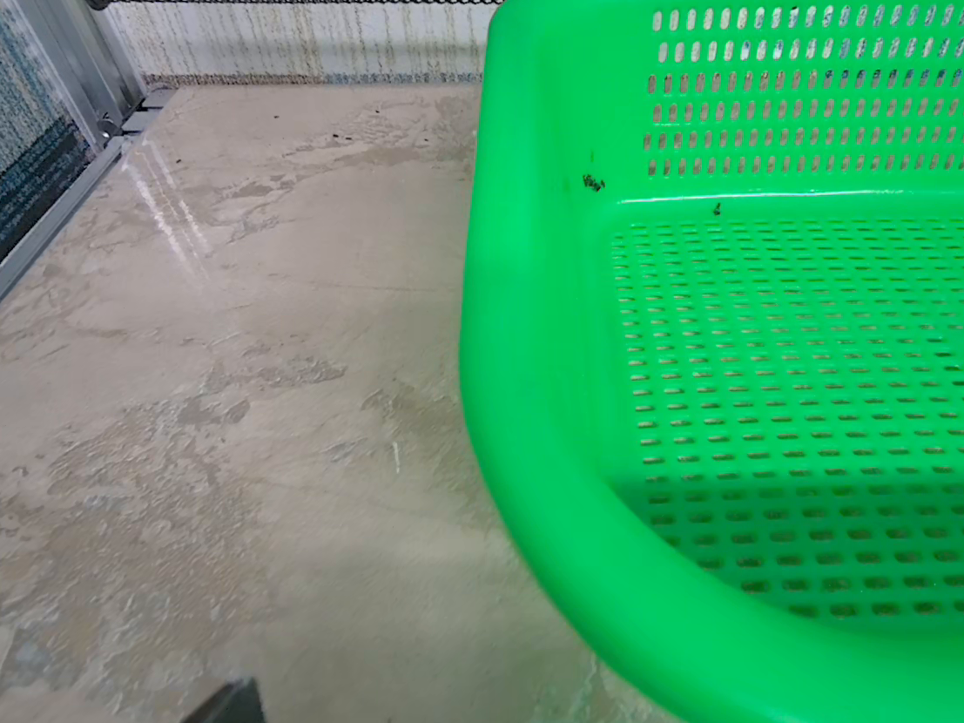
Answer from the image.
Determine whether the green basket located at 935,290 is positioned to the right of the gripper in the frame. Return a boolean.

true

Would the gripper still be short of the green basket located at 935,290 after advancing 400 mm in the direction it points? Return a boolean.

false

